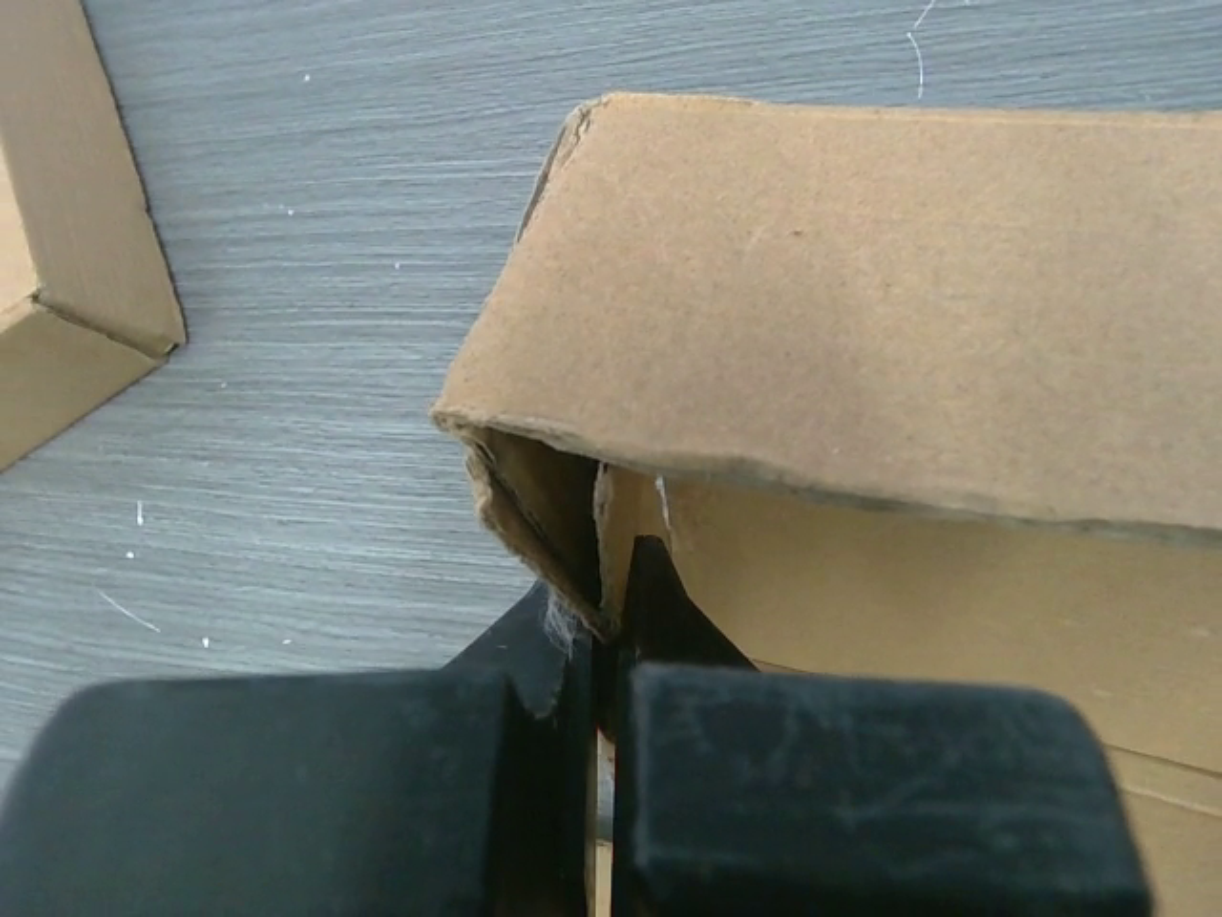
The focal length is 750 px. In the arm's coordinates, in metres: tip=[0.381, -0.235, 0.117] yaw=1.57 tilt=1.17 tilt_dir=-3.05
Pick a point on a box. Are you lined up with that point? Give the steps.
Box: pixel (90, 319)
Where the gripper would land, going straight down: (600, 546)
Error right in the picture ≈ -0.221 m
Error up in the picture ≈ 0.106 m
Picture right, in the arm's axes = (cos(yaw), sin(yaw)) = (cos(1.57), sin(1.57)) = (0.001, 1.000)
Picture up, in the arm's axes = (-sin(yaw), cos(yaw)) = (-1.000, 0.001)
Move = error right × picture right + error up × picture up = -0.221 × (0.001, 1.000) + 0.106 × (-1.000, 0.001) = (-0.106, -0.221) m
Target = tip + move = (0.381, -0.235) + (-0.106, -0.221) = (0.275, -0.456) m
Distance to move = √((-0.106)² + (-0.221)²) = 0.245 m
Lined up (within 0.02 m)? 0.245 ≥ 0.02, so no
